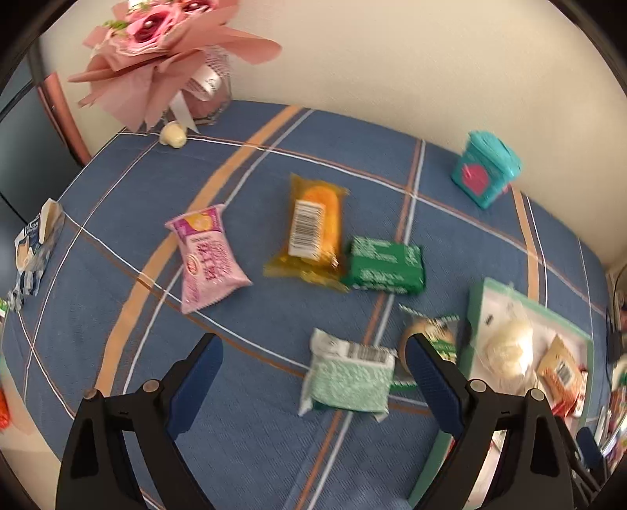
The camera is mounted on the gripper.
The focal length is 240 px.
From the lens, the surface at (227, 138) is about 31.8 centimeters away.
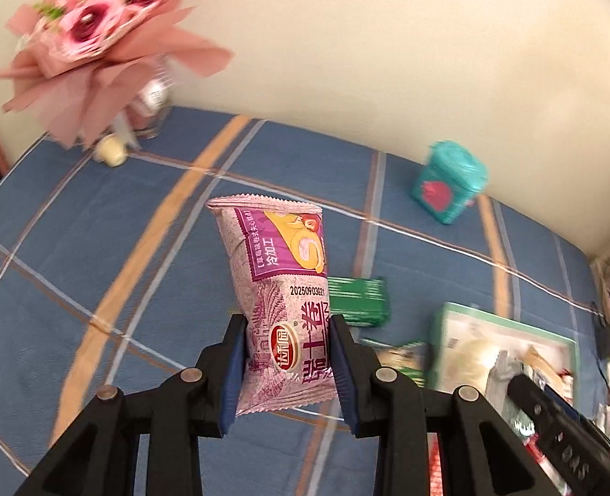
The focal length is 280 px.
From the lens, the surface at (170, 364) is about 21.2 centimeters away.
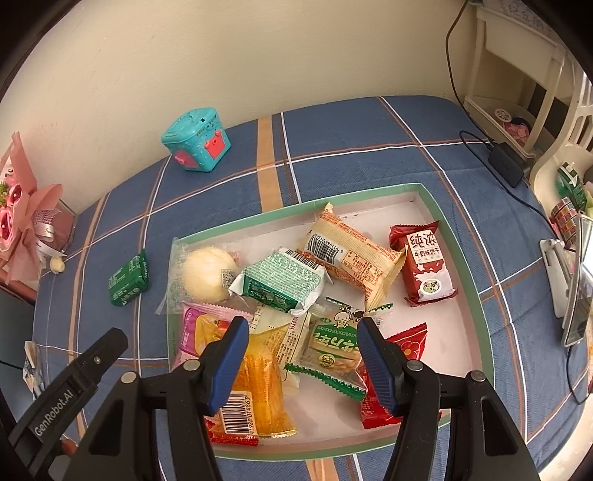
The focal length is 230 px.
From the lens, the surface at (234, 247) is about 24.9 centimeters away.
